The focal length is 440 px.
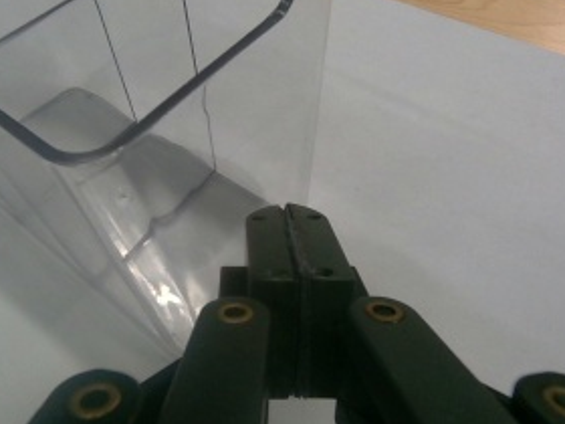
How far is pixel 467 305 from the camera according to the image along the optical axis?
0.134m

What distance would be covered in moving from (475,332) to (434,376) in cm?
8.0

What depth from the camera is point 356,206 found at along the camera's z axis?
0.154 m

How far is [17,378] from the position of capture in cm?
11.8

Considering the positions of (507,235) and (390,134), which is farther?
(390,134)

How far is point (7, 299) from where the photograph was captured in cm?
13.1

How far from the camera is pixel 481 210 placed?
0.154 meters

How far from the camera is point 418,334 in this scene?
6.8 cm

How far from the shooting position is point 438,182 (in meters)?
0.160

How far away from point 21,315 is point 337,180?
11.4 cm

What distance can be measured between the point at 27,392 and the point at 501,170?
0.558 ft

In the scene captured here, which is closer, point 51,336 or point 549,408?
point 549,408

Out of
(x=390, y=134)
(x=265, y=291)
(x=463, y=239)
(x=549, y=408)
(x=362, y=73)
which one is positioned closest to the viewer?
(x=549, y=408)

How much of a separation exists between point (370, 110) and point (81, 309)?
0.428 feet

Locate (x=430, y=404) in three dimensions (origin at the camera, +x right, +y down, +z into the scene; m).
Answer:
(0.018, 0.023, 0.054)

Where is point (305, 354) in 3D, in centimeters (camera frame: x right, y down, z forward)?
(0.4, 2.5, 7.8)

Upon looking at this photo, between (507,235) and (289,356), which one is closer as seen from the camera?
(289,356)

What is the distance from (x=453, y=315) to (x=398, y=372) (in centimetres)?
8.1

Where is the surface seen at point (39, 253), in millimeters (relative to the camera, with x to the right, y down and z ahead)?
(-82, 14, 141)

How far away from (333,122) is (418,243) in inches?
2.35

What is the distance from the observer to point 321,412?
0.371ft

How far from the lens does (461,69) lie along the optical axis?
196 mm

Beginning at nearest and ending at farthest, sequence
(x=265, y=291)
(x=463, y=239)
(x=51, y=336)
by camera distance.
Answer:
(x=265, y=291) → (x=51, y=336) → (x=463, y=239)
